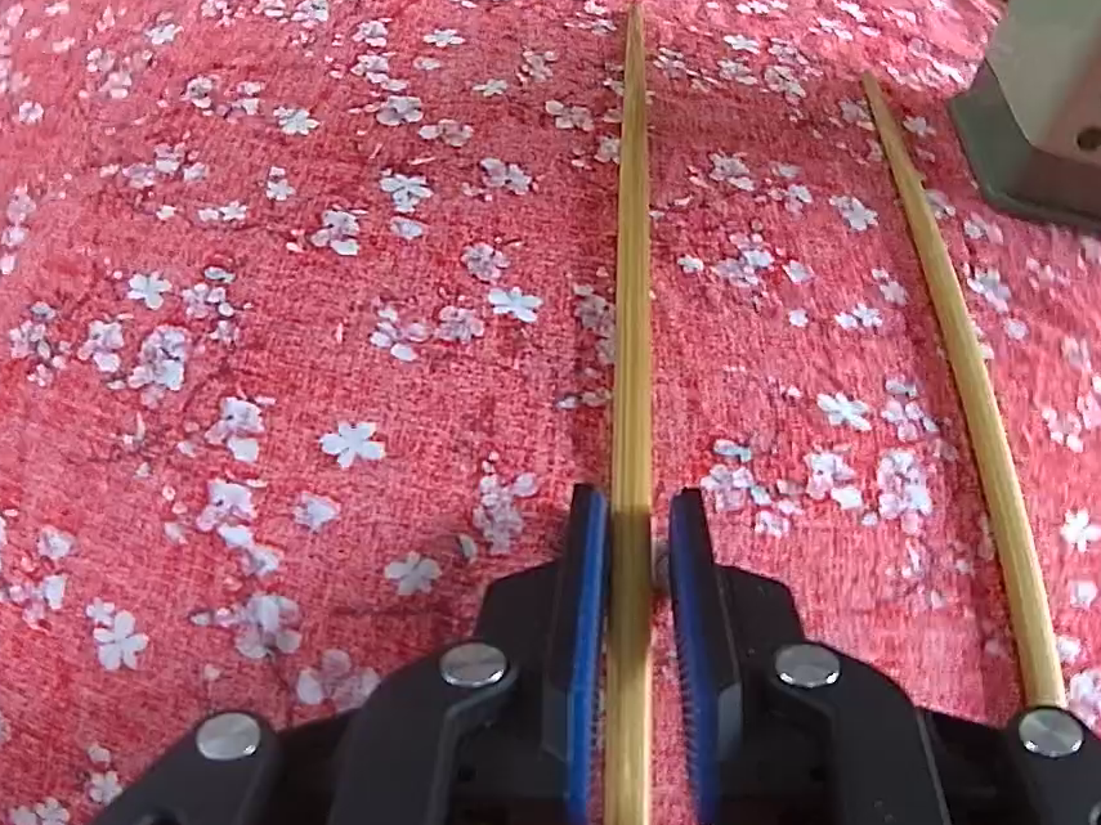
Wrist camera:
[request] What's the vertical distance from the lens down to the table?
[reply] Approx. 12.2 centimeters.
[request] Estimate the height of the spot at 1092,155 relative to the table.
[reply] Approx. 2.5 centimeters.
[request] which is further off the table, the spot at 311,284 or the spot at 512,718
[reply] The spot at 512,718.
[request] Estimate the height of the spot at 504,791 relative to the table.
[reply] Approx. 4.3 centimeters.
